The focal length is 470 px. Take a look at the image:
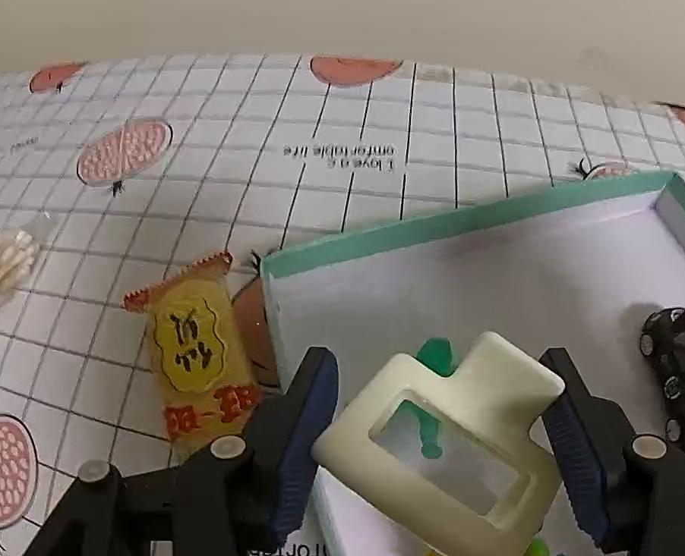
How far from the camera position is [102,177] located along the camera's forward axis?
0.887 ft

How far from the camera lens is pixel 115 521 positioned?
6.7 centimetres

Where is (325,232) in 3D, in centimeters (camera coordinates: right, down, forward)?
(-0.9, -2.3, 23.6)

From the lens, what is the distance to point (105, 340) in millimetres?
208

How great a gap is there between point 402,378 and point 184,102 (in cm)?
28.3

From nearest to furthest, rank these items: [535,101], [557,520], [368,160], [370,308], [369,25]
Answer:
1. [557,520]
2. [370,308]
3. [368,160]
4. [535,101]
5. [369,25]

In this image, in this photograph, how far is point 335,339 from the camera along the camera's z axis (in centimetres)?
19.9

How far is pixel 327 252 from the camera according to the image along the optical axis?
198 millimetres

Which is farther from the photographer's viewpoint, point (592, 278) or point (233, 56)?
point (233, 56)

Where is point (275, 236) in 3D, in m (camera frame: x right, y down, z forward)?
(-0.035, -0.021, 0.237)

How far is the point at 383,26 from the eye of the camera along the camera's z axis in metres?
0.336

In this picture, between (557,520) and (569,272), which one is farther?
(569,272)

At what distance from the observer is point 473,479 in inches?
6.41

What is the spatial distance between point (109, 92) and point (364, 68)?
20.9cm

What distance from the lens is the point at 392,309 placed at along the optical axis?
0.205 metres

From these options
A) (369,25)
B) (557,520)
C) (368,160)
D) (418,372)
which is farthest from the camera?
(369,25)

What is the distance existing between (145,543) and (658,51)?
1.497 ft

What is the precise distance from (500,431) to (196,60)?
35.4 centimetres

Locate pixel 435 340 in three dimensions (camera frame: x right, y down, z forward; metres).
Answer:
(0.037, 0.026, 0.185)

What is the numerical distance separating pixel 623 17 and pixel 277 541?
0.413m

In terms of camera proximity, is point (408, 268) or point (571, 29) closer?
point (408, 268)

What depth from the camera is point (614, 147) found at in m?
0.265

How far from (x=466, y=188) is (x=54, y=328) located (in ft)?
0.784
